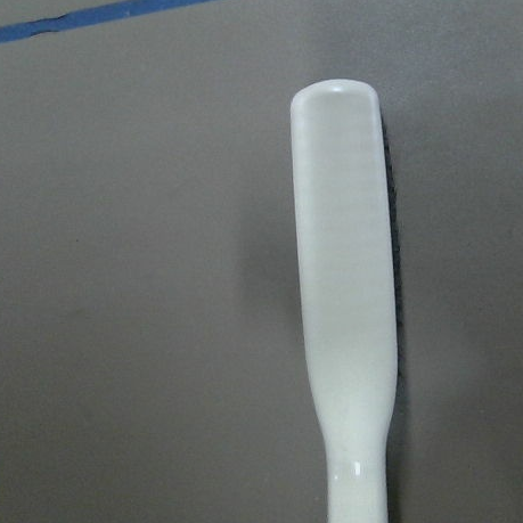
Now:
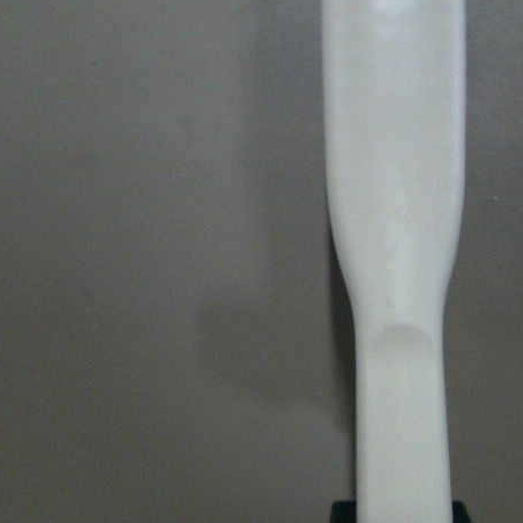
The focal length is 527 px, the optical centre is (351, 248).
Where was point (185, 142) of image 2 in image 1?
[146, 291]
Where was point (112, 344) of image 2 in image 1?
[111, 450]
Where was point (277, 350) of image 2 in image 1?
[230, 444]
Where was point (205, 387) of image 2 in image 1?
[181, 478]
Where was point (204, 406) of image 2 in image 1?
[182, 492]
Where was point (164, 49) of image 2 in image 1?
[124, 223]
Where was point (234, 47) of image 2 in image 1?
[173, 215]
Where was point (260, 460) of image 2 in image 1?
out of view
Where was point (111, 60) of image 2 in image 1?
[87, 235]
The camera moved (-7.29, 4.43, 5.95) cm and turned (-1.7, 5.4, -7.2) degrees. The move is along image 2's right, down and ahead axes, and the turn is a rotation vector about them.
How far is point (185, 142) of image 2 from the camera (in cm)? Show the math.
Same point in image 1: (146, 291)
Lens distortion: small
Corrected for the turn = (146, 291) rotated by (1.7, -5.4, 7.2) degrees = (84, 247)
Shift in y = 247 - 142 = 105 px
Pixels from centre = 247 - 248 = -1 px
Depth = (focal length * move down - pixels from centre * move ahead) / shift = (527 * 4.43 - (-1) * 5.95) / 105 = (2334.61 - (-5.95)) / 105 = 2340.56 / 105 = 22.3 cm
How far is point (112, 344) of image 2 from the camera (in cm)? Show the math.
Same point in image 1: (111, 450)
Lens distortion: small
Corrected for the turn = (111, 450) rotated by (1.7, -5.4, 7.2) degrees = (27, 406)
Shift in x = 27 - 112 = -85 px
Pixels from centre = 27 - 351 = -324 px
Depth = (focal length * move right - pixels from centre * move ahead) / shift = (527 * (-7.29) - (-324) * 5.95) / (-85) = (-3841.83 - (-1927.8)) / (-85) = -1914.03 / (-85) = 22.5 cm
